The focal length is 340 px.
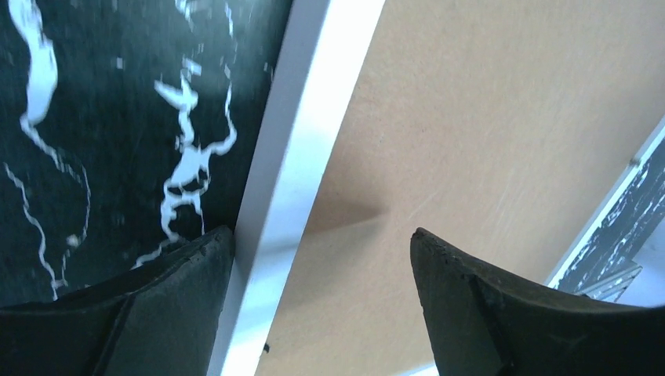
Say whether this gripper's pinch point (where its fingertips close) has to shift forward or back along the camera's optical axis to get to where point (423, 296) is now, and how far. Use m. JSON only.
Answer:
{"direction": "back", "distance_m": 0.020}

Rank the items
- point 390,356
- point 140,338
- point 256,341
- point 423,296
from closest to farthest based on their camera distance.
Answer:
1. point 140,338
2. point 423,296
3. point 256,341
4. point 390,356

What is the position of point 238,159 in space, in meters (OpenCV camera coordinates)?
(-0.035, -0.013, 0.135)

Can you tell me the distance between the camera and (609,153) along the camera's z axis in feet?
0.993

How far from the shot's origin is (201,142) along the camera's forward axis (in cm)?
12.4

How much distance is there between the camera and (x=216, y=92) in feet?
0.388

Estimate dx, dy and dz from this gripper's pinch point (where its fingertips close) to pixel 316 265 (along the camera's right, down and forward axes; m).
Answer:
(-0.003, 0.021, 0.027)

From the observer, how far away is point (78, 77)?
0.097 meters

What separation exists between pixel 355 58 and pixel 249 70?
3.8cm

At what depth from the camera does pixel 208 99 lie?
118 mm

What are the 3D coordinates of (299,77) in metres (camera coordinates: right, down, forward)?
(-0.009, -0.038, 0.112)

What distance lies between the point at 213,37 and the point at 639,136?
1.295 ft

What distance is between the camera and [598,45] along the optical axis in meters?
0.209

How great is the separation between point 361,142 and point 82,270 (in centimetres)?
12.2

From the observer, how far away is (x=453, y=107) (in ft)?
0.562

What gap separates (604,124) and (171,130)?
0.318m

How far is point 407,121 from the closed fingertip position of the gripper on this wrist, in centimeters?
6.6

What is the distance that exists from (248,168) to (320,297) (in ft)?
0.298

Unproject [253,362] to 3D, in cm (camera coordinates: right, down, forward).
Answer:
(-3.6, 8.4, 16.6)

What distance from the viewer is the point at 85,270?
0.127 meters

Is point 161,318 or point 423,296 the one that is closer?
point 161,318

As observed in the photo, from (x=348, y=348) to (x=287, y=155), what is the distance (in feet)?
0.559

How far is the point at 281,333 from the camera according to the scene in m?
0.190

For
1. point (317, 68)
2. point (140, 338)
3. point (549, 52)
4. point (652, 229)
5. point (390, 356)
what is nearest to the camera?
point (140, 338)

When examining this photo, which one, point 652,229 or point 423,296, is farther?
point 652,229

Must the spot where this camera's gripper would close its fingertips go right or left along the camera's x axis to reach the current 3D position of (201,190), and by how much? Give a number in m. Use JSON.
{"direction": "left", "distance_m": 0.047}
